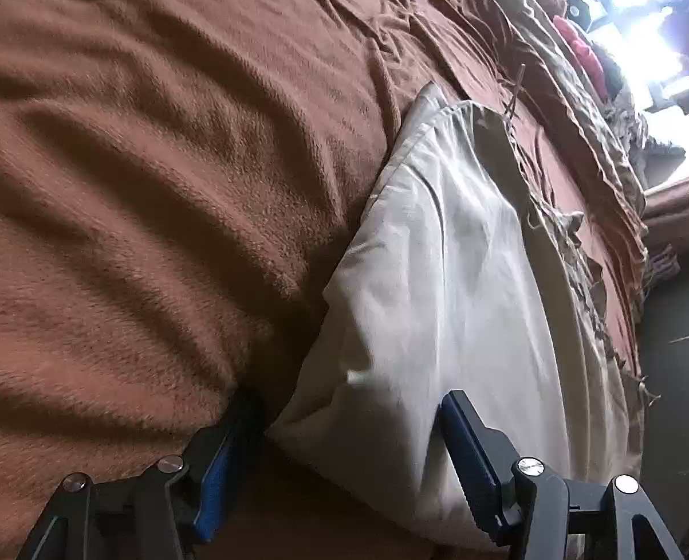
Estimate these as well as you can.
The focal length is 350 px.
<question>Length of the straight line joining the spot at pixel (204, 356) and the spot at pixel (494, 108), in mm?</question>
<answer>500</answer>
<question>The spot at pixel (326, 245) is how far from the camera, in mm?</question>
<answer>142</answer>
<question>The spot at pixel (80, 379) is it farther from camera than the spot at pixel (494, 108)?</question>
<answer>no</answer>
<question>How far away does the spot at pixel (638, 343) sit from the point where this was shot, in mm?</question>
<answer>1420</answer>
<question>Estimate depth: the spot at pixel (162, 296). Answer in mm.</question>
<answer>93</answer>
<question>Distance of the spot at pixel (204, 356) from the lens, in mm?</question>
<answer>97</answer>
